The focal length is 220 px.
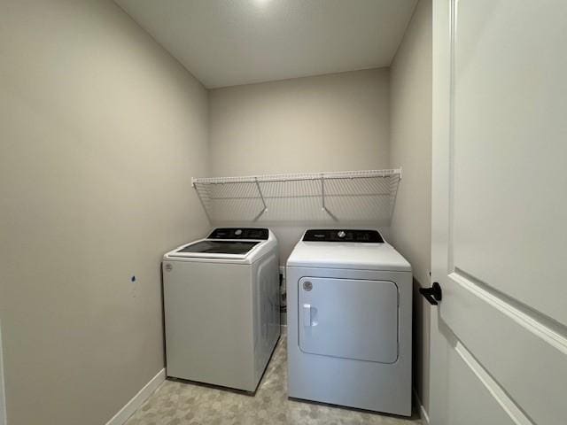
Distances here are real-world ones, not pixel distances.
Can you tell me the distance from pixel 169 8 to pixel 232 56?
55 centimetres

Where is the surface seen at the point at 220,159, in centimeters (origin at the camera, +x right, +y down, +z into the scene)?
(-69, -58, 238)

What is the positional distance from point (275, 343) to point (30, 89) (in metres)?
2.31

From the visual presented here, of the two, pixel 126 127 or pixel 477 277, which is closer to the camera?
pixel 477 277

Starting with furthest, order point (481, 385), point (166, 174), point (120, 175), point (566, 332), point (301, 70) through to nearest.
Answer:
point (301, 70) > point (166, 174) > point (120, 175) > point (481, 385) > point (566, 332)

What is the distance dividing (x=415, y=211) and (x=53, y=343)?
2062 mm

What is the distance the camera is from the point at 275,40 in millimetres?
1661

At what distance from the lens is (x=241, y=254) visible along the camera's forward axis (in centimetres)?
158

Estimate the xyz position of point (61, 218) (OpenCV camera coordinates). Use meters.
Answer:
(-1.07, 0.03, 1.05)

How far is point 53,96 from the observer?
102cm

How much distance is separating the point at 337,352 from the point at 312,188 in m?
1.39

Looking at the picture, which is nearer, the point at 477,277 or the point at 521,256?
the point at 521,256

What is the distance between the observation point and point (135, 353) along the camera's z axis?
4.70ft

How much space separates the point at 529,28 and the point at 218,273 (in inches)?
65.3

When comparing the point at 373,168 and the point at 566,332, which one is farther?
the point at 373,168

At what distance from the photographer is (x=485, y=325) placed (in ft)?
1.93

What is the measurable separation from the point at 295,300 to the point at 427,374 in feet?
2.77

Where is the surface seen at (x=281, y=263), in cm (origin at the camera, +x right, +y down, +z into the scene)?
(-2, 53, 228)

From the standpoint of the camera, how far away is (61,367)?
1.04 m

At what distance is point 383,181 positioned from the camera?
2051mm

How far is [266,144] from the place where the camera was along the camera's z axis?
7.39 ft

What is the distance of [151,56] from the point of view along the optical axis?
161cm

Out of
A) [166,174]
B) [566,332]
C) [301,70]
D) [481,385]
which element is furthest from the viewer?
[301,70]
